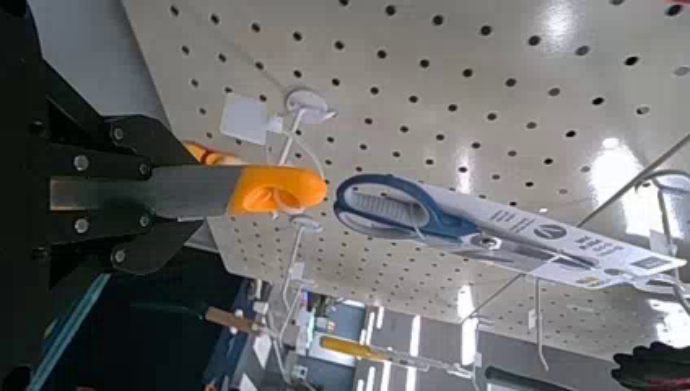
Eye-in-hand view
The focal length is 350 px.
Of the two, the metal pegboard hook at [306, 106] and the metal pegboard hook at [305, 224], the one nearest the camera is the metal pegboard hook at [306, 106].
